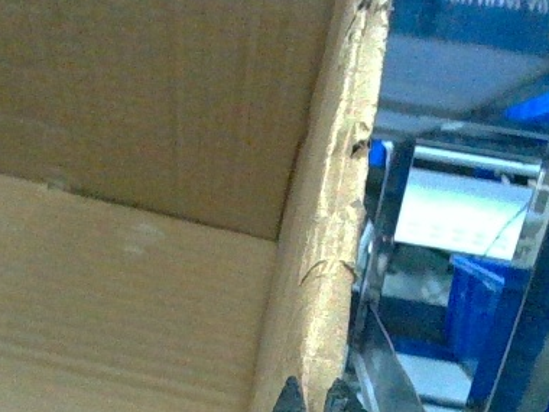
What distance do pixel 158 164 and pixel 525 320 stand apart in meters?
0.242

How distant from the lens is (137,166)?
0.318 m

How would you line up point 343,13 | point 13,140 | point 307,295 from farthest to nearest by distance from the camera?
point 13,140
point 343,13
point 307,295

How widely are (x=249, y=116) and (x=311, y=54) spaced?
4.4 cm

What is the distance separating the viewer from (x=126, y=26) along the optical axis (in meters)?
0.256

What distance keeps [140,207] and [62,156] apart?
0.052 m

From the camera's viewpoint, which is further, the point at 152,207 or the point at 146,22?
the point at 152,207

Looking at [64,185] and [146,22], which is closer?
[146,22]

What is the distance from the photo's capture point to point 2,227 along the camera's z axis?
32.8cm

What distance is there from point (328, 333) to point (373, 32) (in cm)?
9.5

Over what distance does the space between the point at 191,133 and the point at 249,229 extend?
73mm

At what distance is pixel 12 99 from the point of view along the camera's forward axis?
0.299 m

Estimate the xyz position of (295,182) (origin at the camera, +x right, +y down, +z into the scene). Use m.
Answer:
(0.009, -0.010, 0.271)

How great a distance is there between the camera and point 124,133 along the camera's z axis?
0.302 m

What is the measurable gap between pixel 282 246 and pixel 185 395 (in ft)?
0.291

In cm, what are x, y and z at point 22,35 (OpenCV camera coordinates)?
(-11.5, -7.7, 26.9)

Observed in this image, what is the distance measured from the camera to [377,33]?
0.551ft

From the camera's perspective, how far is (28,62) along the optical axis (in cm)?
28.0

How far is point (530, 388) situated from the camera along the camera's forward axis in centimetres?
36.6

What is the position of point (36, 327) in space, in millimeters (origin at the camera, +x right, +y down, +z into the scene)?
(-123, 63, 292)

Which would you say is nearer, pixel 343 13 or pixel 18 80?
pixel 343 13

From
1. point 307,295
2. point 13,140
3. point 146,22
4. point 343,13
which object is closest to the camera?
point 307,295

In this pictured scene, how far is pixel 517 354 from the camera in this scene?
1.198 ft
